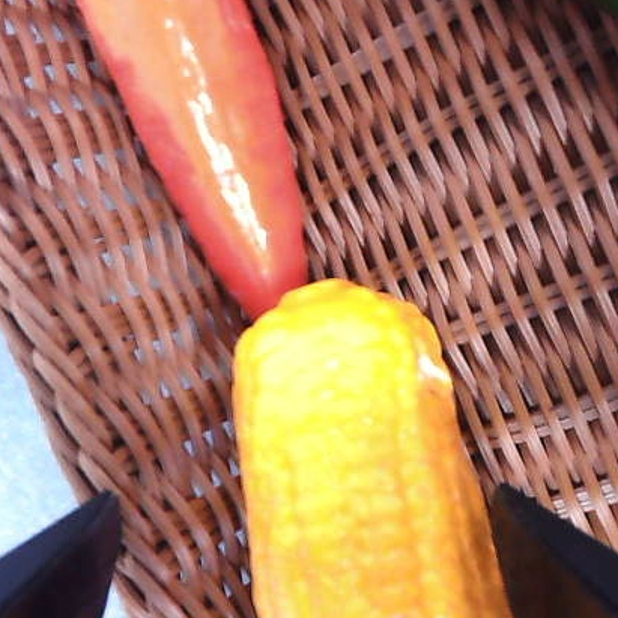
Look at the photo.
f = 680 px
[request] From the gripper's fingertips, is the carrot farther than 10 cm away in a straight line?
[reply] no
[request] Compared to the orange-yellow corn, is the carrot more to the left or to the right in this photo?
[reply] left
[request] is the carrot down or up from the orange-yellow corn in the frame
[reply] up
